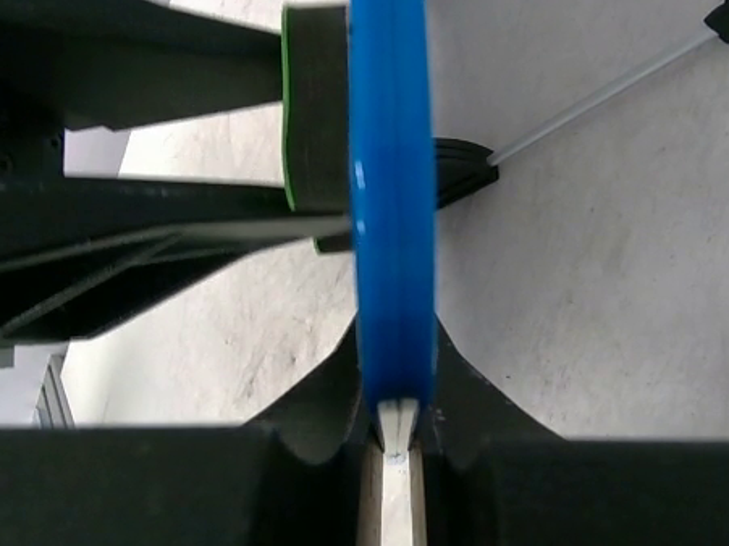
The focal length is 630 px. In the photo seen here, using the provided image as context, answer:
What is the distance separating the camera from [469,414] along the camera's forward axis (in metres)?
0.08

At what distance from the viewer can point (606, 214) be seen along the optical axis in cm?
20.5

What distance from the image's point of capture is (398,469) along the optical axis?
26.7 centimetres

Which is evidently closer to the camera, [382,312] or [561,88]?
[382,312]

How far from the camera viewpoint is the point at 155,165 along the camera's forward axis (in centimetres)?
63.6

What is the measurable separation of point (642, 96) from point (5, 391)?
0.86 m

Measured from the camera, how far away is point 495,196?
248 mm

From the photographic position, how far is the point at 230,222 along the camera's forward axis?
124mm

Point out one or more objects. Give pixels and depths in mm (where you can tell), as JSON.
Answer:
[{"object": "grey tabletop", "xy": [692, 268], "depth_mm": 178}, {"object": "thin wire stand", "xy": [619, 83]}]

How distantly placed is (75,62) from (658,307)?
16.6 cm

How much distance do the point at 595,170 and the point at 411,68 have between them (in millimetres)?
166

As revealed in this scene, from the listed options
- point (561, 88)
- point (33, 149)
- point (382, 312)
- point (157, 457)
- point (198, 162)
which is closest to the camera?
point (157, 457)

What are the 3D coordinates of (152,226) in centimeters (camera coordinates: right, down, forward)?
(-3.8, -0.8, 11.7)

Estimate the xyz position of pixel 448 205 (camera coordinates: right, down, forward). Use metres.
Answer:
(0.037, -0.029, 0.271)

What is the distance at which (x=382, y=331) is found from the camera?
0.07m

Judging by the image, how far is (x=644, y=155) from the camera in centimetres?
19.7

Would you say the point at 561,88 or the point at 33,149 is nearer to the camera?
the point at 33,149

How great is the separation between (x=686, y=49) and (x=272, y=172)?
10.89 inches
